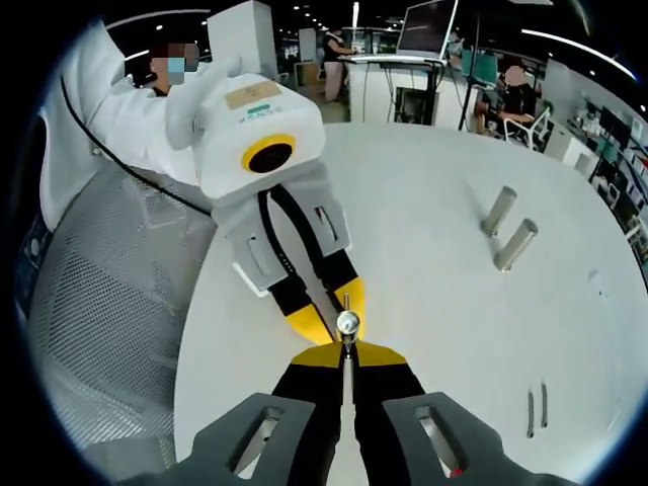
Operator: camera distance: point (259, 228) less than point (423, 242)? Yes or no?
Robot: Yes
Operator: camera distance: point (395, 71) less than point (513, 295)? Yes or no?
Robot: No
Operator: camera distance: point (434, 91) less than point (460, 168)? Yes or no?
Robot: No
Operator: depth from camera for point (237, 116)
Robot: Approximately 6.7 cm
